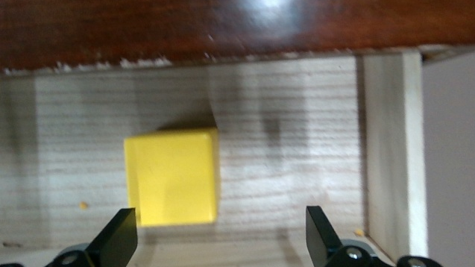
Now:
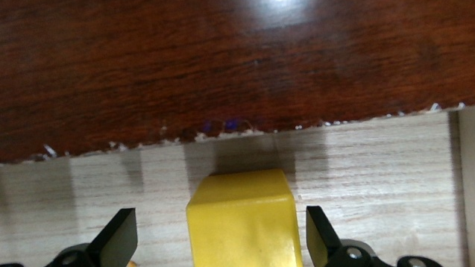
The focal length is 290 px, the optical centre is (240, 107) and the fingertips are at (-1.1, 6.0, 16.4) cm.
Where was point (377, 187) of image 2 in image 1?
[296, 148]
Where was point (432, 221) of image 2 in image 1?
[340, 180]
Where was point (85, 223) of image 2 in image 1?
[45, 165]
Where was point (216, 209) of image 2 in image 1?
[149, 142]
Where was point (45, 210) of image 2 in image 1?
[10, 153]
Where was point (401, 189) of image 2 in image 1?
[316, 151]
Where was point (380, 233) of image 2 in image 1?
[297, 188]
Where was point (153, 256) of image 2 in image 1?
[103, 199]
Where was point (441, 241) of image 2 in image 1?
[347, 197]
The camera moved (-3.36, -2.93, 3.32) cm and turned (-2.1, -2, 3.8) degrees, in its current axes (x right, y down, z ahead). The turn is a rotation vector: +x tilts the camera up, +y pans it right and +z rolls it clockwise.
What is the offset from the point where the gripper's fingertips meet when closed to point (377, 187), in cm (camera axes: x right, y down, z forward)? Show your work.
Match in image 1: (296, 148)
Lens distortion: small
With the camera's turn undone = (296, 148) rotated by (2.1, 2, -3.8) degrees = (309, 133)
Disparity in x = 309 − 377 = -68 px
Pixels from centre = 309 − 240 = 69 px
Depth = (focal length × move right − pixels from centre × move ahead) / disparity = (290 × (-3.36) − 69 × 3.32) / (-68) = (-974.4 − 229.08) / (-68) = -1203.48 / (-68) = 17.7 cm
Right of the camera = (x − centre x) × depth / focal length = (377 − 240) × 17.7 / 290 = 8.4 cm
Down from the camera = (y − centre y) × depth / focal length = (187 − 107) × 17.7 / 290 = 4.9 cm
From the fingertips = (right, down, depth) − fingertips = (8.4, 4.9, 17.7) − (-1.1, 6.0, 16.4) = (9.5, -1.1, 1.3) cm
Between the fingers? no
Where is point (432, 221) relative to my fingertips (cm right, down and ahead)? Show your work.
Match in image 1: (340, 180)
Lens distortion: small
With the camera's turn undone = (340, 180) rotated by (2.1, 2, -3.8) degrees = (355, 163)
Disparity in x = 355 − 432 = -77 px
Pixels from centre = 355 − 240 = 115 px
Depth = (focal length × move right − pixels from centre × move ahead) / disparity = (290 × (-3.36) − 115 × 3.32) / (-77) = (-974.4 − 381.8) / (-77) = -1356.2 / (-77) = 17.6 cm
Right of the camera ≈ 11.8 cm
Down from the camera ≈ 7.1 cm
From the fingertips = (right, down, depth) − fingertips = (11.8, 7.1, 17.6) − (-1.1, 6.0, 16.4) = (12.9, 1.1, 1.2) cm
Between the fingers? no
